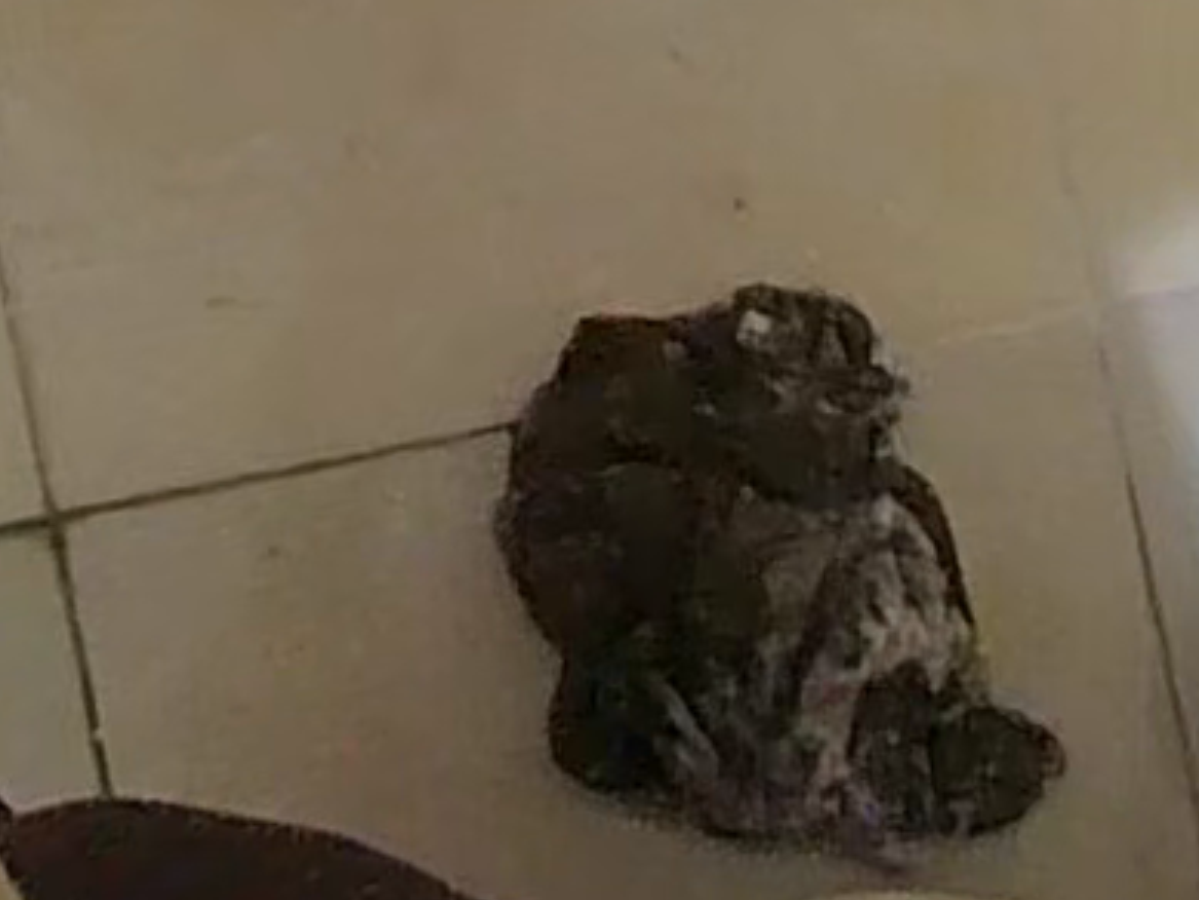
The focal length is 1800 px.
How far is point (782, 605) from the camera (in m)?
0.633
